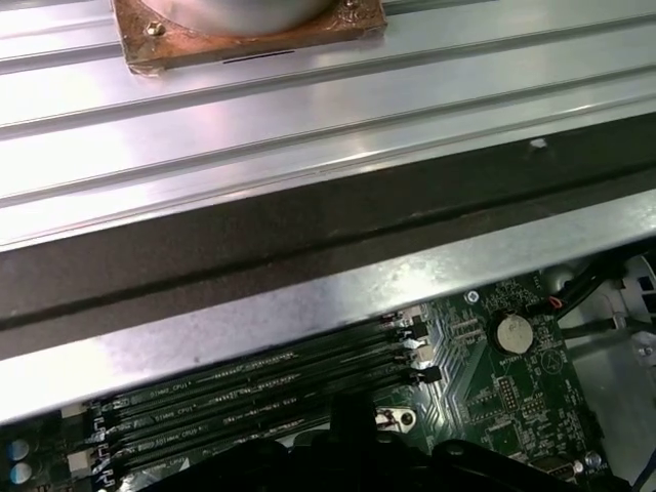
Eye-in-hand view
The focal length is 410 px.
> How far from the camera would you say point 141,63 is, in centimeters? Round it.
About 23 cm.
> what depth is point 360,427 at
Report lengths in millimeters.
About 118 mm.
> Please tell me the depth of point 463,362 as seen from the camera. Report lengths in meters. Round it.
About 0.21 m.
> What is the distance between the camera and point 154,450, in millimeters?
About 178 mm.
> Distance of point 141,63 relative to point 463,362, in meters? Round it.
About 0.24 m.
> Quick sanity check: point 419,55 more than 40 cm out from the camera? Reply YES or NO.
NO.
